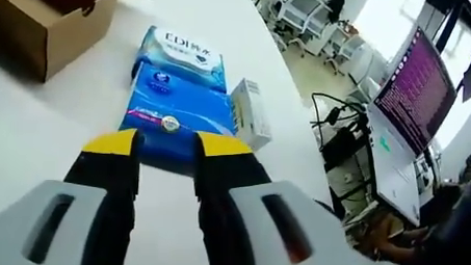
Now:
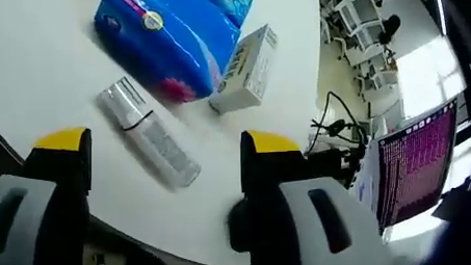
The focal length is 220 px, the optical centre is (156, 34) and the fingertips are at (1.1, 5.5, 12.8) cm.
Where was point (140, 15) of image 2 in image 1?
[159, 123]
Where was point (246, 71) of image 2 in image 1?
[249, 122]
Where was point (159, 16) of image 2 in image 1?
[173, 117]
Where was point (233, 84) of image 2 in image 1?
[244, 136]
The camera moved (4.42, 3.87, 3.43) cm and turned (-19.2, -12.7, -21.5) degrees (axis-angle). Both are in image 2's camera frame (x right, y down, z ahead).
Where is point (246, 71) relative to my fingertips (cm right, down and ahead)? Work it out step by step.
In image 1: (249, 122)
Lens distortion: significant, but it mostly cancels in the depth
With the camera's turn undone = (249, 122) rotated by (19.2, 12.7, 21.5) degrees = (272, 86)
Parallax in x = 272 - 246 = 26 px
Pixels from centre = 272 - 156 = 116 px
Depth = (focal length * move right - pixels from centre * move ahead) / parallax = (220 * 4.42 - 116 * 3.43) / 26 = (972.4 - 397.88) / 26 = 574.52 / 26 = 22.1 cm
Right of the camera: about 9.7 cm
Down from the camera: about 4.0 cm
Offset = (right, down, depth) - fingertips = (9.7, 4.0, 22.1) - (1.1, 5.5, 12.8) = (8.6, -1.5, 9.3) cm
Between the fingers? no
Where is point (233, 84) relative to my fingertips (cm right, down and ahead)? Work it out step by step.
In image 1: (244, 136)
Lens distortion: significant, but it mostly cancels in the depth
With the camera's turn undone = (244, 136) rotated by (19.2, 12.7, 21.5) degrees = (260, 95)
Parallax in x = 260 - 233 = 27 px
Pixels from centre = 260 - 156 = 104 px
Depth = (focal length * move right - pixels from centre * move ahead) / parallax = (220 * 4.42 - 104 * 3.43) / 27 = (972.4 - 356.72) / 27 = 615.68 / 27 = 22.8 cm
Right of the camera: about 8.5 cm
Down from the camera: about 5.6 cm
Offset = (right, down, depth) - fingertips = (8.5, 5.6, 22.8) - (1.1, 5.5, 12.8) = (7.4, 0.1, 10.0) cm
Between the fingers? no
